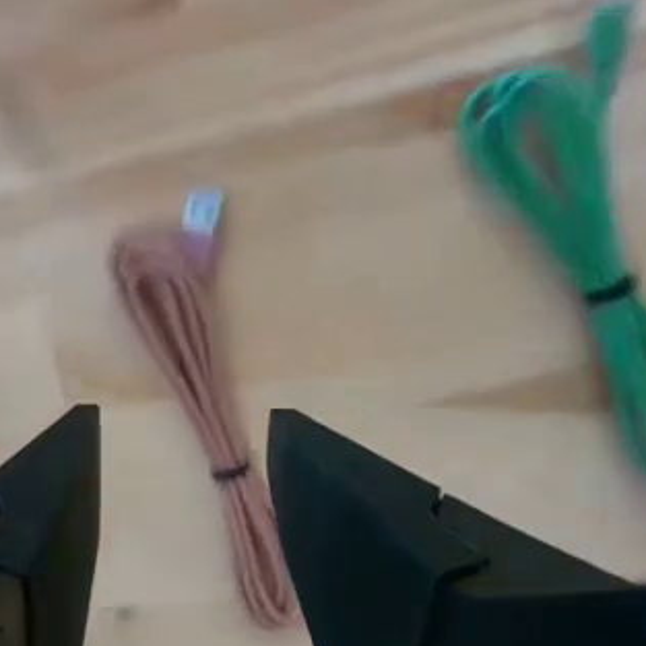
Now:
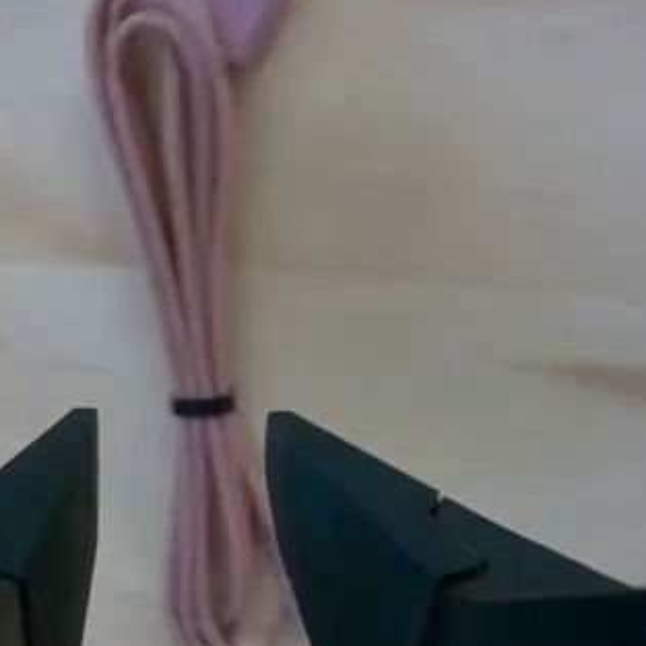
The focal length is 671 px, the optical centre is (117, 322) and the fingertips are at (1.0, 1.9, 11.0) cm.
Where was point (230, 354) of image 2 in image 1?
[240, 439]
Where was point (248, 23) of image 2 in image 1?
[204, 253]
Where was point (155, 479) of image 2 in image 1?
[212, 526]
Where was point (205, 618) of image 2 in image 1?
[266, 603]
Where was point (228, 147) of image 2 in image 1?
[208, 320]
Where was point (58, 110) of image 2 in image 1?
[97, 315]
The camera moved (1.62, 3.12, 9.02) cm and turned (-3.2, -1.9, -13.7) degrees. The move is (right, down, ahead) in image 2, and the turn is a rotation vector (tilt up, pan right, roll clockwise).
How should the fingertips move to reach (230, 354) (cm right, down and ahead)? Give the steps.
Same point in image 1: (240, 439)
Lens distortion: small
Without the rotation = (240, 439) rotated by (3.2, 1.9, 13.7) degrees = (235, 430)
Parallax in y = 430 - 354 = 76 px
Pixels from centre = 430 - 322 = 108 px
Depth = (focal length * move down - pixels from centre * move ahead) / parallax = (671 * 3.12 - 108 * 9.02) / 76 = (2093.52 - 974.16) / 76 = 1119.36 / 76 = 14.7 cm
Right of the camera = (x - centre x) * depth / focal length = (230 - 117) * 14.7 / 671 = 2.5 cm
Down from the camera = (y - centre y) * depth / focal length = (354 - 322) * 14.7 / 671 = 0.7 cm
From the fingertips = (right, down, depth) - fingertips = (2.5, 0.7, 14.7) - (1.0, 1.9, 11.0) = (1.5, -1.2, 3.7) cm
Between the fingers? no
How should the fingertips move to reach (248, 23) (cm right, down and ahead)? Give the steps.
Same point in image 1: (204, 253)
Lens distortion: small
Without the rotation = (204, 253) rotated by (3.2, 1.9, 13.7) degrees = (246, 240)
Parallax in y = 240 - 23 = 217 px
Pixels from centre = 240 - 322 = -82 px
Depth = (focal length * move down - pixels from centre * move ahead) / parallax = (671 * 3.12 - (-82) * 9.02) / 217 = (2093.52 - (-739.64)) / 217 = 2833.16 / 217 = 13.1 cm
Right of the camera = (x - centre x) * depth / focal length = (248 - 117) * 13.1 / 671 = 2.6 cm
Down from the camera = (y - centre y) * depth / focal length = (23 - 322) * 13.1 / 671 = -5.8 cm
From the fingertips = (right, down, depth) - fingertips = (2.6, -5.8, 13.1) - (1.0, 1.9, 11.0) = (1.6, -7.7, 2.1) cm
Between the fingers? no
